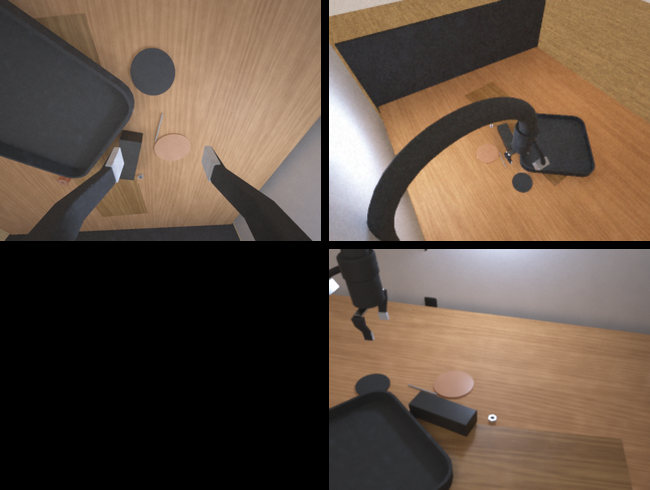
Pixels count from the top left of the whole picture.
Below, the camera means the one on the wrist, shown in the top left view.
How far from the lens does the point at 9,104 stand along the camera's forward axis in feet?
0.806

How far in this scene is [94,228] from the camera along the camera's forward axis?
0.610 metres

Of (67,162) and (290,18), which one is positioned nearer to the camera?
(290,18)

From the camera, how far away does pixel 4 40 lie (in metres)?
0.191

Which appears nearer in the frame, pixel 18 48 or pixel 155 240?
pixel 18 48

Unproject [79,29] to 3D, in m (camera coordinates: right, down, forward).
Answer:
(-0.128, -0.144, 0.189)

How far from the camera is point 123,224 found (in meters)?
0.599

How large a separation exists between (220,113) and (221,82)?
7.4cm

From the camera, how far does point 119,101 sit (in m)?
0.252

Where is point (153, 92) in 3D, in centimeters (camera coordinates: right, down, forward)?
(-1.5, -5.7, 24.5)

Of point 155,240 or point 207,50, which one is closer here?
point 207,50

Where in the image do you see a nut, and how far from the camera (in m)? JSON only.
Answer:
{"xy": [140, 176], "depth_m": 0.383}

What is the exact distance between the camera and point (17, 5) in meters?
0.173

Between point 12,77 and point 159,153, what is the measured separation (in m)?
0.340

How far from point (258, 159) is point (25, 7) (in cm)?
61.7

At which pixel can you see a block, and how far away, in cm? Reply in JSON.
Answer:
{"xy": [130, 153], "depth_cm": 28.5}

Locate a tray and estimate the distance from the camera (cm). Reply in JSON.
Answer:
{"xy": [55, 99], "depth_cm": 24.5}

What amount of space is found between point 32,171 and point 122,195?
0.955 feet

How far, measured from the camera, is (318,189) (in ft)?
1.061

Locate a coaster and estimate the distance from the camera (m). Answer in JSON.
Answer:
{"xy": [152, 71], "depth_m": 0.224}

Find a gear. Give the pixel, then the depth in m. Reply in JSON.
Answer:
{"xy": [64, 180], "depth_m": 0.365}

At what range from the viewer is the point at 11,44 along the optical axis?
7.62 inches
